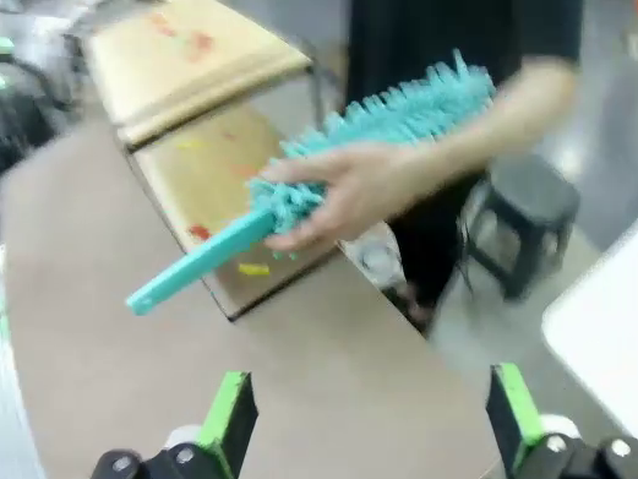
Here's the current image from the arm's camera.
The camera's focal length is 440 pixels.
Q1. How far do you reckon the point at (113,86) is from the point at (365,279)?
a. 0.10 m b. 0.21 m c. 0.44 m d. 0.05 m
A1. c. 0.44 m

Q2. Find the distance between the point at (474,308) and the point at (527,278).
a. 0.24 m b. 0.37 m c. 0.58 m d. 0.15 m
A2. a. 0.24 m

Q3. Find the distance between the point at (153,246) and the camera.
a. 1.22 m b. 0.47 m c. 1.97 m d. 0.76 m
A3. d. 0.76 m

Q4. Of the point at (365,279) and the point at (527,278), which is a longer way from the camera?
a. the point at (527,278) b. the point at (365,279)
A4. a. the point at (527,278)

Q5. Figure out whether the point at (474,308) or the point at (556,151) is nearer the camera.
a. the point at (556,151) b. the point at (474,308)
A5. b. the point at (474,308)

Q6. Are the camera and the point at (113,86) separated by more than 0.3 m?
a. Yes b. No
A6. a. Yes

